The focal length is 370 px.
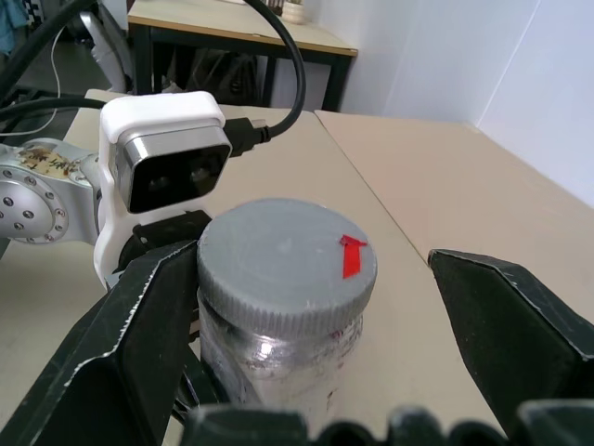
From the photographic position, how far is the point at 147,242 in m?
0.160

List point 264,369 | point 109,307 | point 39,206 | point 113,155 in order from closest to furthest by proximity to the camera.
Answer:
point 109,307 < point 264,369 < point 113,155 < point 39,206

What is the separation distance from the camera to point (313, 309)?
0.081 m

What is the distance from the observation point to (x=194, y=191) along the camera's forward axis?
16.6 centimetres

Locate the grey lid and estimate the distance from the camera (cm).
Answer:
[283, 261], 9.3 cm

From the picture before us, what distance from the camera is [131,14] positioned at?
112.2 centimetres

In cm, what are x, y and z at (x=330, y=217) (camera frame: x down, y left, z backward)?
(-0.1, -1.3, -11.1)

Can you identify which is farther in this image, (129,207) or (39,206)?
(39,206)

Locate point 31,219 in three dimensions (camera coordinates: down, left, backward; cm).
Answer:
(0.0, 15.4, -21.8)

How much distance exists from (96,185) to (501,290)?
0.681 feet

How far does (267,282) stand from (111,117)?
0.085 m

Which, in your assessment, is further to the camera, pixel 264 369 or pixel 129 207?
pixel 129 207

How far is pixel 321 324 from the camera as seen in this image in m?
0.083

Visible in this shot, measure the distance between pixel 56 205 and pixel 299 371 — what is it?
19.2 cm

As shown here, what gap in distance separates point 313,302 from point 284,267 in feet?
0.042

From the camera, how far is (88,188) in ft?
0.686

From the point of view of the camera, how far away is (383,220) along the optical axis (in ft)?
1.532

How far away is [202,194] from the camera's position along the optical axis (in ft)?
0.568
